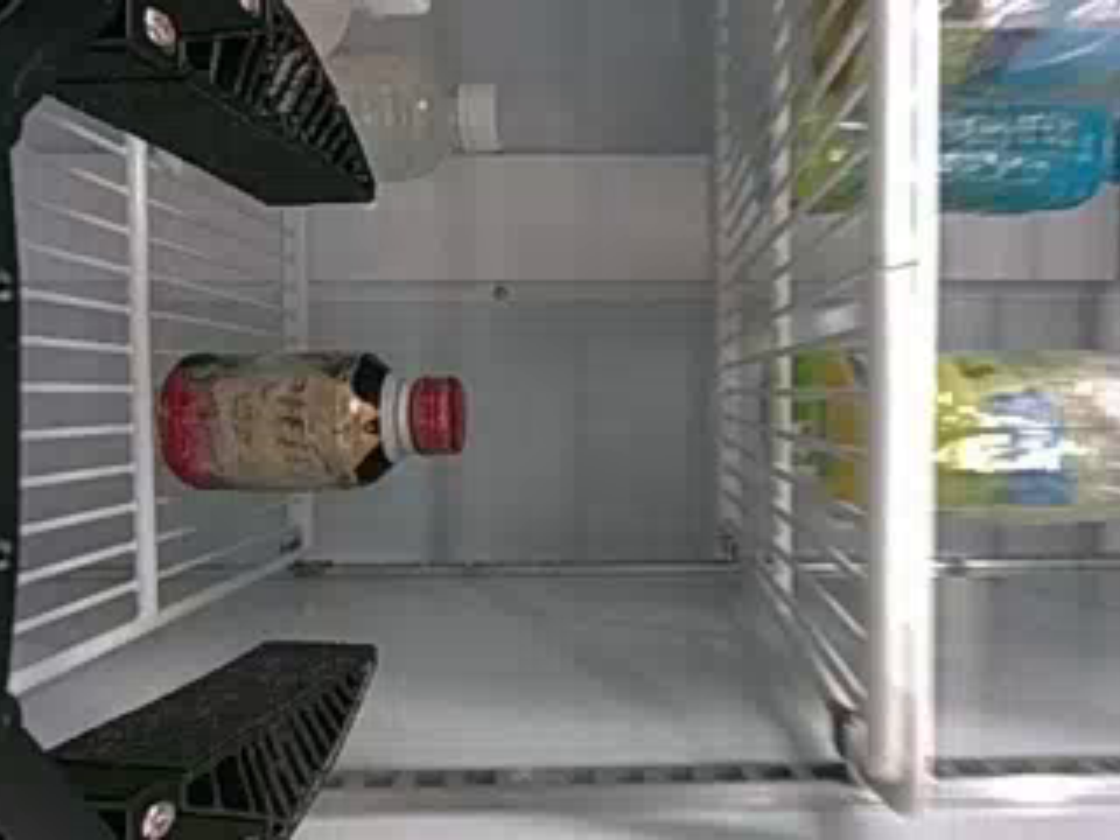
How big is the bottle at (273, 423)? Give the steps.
Physical size ≈ 13.2 cm
Endpoints: (159, 423), (463, 423)
Size in the image = 463 - 159 = 304 px
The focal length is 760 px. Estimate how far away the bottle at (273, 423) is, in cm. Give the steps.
Depth = focal length * physical size / size in the image = 760 * 13.2 / 304 = 33.0 cm
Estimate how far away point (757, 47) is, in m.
0.428
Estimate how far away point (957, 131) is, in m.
0.350
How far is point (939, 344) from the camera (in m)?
0.538
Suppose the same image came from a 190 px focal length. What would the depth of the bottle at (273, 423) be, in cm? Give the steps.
Depth = focal length * physical size / size in the image = 190 * 13.2 / 304 = 8.2 cm
